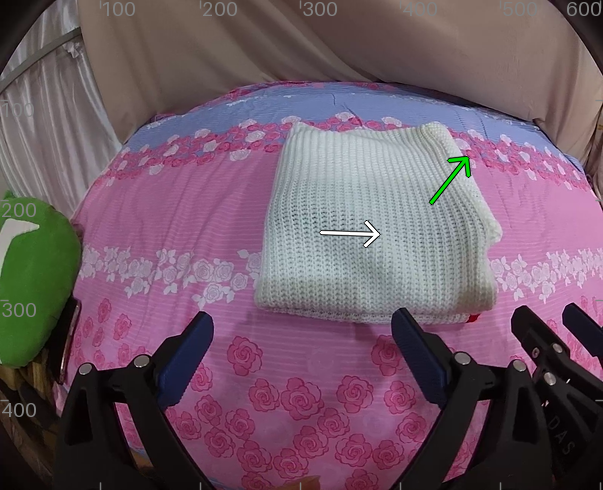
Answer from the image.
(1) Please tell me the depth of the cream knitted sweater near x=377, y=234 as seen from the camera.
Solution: 0.181 m
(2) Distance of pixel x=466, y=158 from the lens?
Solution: 0.307 m
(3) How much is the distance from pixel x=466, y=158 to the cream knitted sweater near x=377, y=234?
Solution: 0.296 m
